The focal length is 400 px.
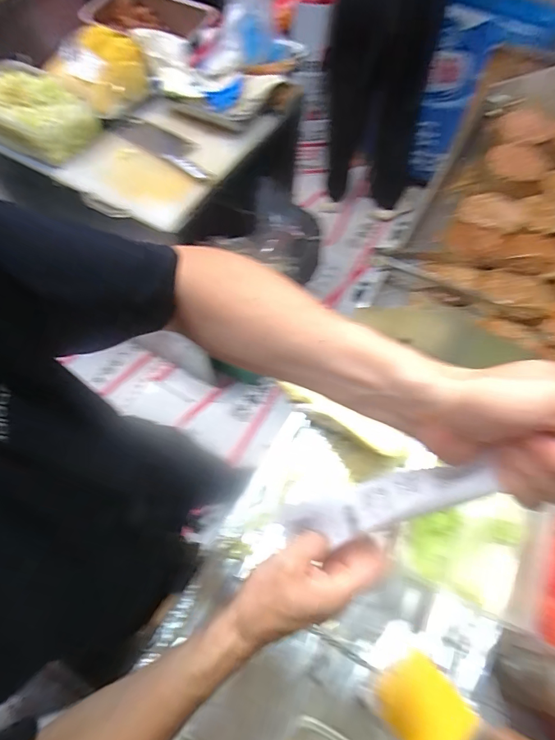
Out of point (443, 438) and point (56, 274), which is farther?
point (56, 274)

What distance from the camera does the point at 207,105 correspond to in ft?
2.976

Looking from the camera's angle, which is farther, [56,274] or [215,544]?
[215,544]

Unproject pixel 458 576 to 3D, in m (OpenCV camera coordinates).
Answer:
(0.262, 0.299, 0.582)

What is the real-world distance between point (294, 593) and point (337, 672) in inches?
13.95

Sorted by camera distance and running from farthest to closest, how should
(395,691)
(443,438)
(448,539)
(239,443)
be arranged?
(239,443)
(448,539)
(395,691)
(443,438)

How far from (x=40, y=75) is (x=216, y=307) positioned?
947mm

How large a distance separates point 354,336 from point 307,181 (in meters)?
1.835

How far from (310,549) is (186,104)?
0.976 meters

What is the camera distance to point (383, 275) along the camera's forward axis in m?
0.668

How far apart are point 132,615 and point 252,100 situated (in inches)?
39.99

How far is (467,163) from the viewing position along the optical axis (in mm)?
822

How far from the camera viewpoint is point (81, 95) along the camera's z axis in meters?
0.911

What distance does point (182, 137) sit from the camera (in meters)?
0.927

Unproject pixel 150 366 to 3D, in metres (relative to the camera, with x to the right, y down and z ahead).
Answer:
(-0.470, -0.013, 1.498)

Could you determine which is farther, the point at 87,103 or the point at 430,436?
the point at 87,103

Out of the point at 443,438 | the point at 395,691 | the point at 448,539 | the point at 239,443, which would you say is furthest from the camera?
the point at 239,443

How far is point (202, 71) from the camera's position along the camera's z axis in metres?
0.958

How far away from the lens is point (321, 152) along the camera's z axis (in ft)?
5.893

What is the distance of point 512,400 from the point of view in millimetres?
219

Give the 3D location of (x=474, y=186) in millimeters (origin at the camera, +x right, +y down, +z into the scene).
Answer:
(382, -355, 779)

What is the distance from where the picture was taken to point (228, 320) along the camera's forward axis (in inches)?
12.40

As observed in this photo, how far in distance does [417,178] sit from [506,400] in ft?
6.454
